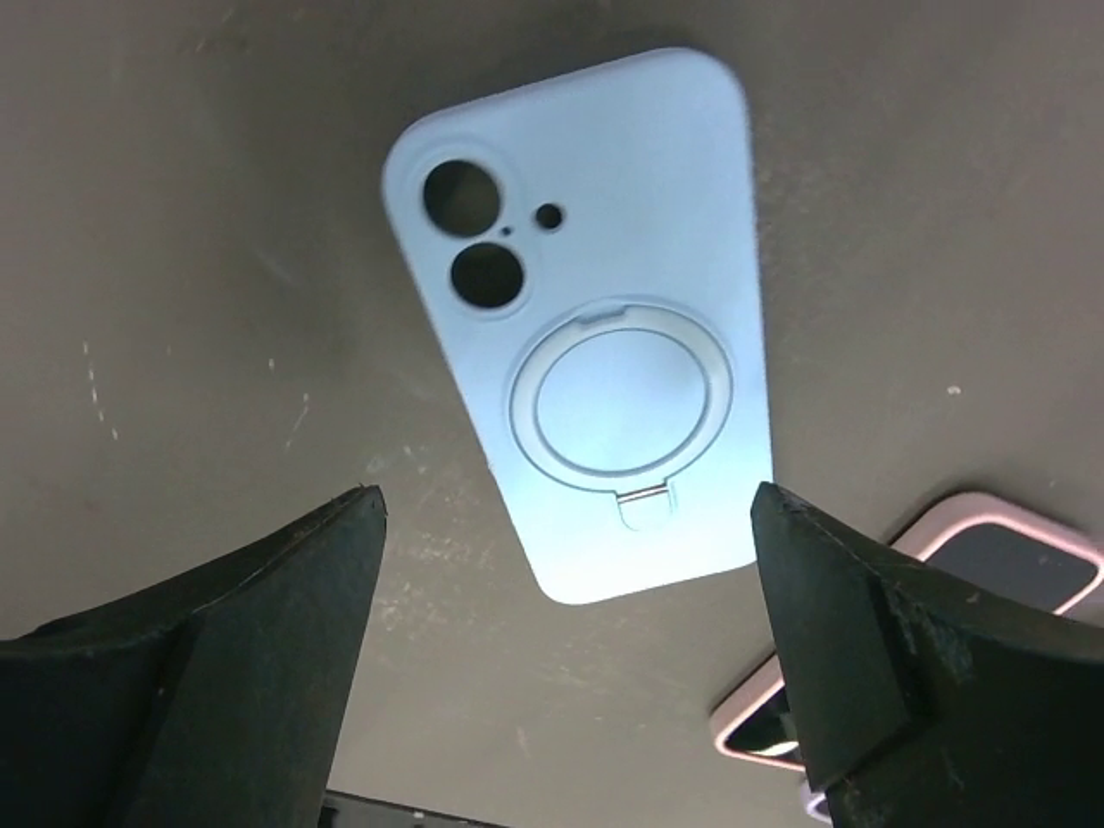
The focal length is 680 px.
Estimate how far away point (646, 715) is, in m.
0.279
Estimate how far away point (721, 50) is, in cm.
13.5
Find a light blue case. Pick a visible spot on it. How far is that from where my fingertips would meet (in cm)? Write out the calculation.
Where the fingertips would meet: at (565, 502), depth ≈ 14.9 cm
Light blue case: at (614, 383), depth ≈ 17.1 cm
Ahead = object depth − fingertip depth = 17.1 − 14.9 = 2.2 cm
Right of the fingertips ≈ 1.3 cm
Down from the fingertips ≈ -2.7 cm
Distance = √(ahead² + right² + down²) = √(2.2² + 1.3² + (-2.7)²) = 3.7 cm
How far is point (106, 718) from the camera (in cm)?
6.2
